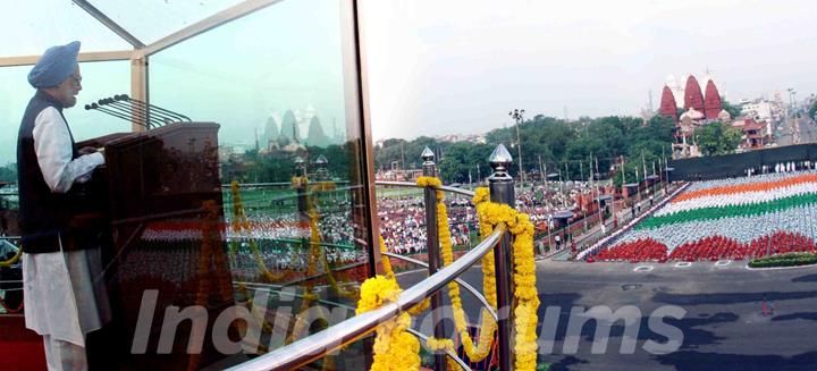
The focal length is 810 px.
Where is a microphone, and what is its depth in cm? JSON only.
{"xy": [153, 107], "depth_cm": 408.6}
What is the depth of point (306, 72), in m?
4.883
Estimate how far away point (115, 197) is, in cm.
401.2
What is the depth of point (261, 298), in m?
4.566
